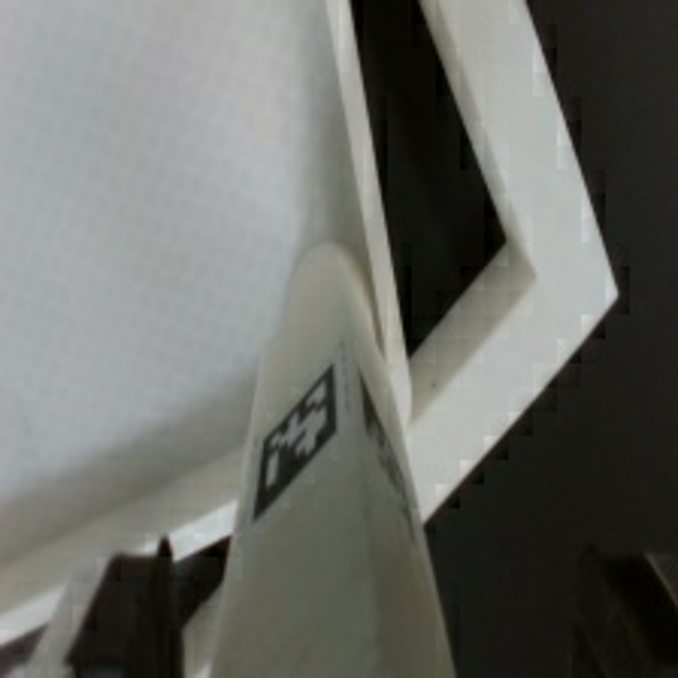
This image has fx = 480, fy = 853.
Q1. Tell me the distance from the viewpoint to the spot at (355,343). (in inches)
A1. 4.5 in

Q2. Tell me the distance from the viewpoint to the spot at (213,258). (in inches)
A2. 7.1 in

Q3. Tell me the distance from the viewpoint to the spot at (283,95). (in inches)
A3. 6.8 in

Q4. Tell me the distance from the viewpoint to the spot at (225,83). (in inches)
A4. 6.7 in

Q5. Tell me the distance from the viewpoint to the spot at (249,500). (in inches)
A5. 4.0 in

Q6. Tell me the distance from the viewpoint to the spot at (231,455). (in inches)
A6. 7.6 in

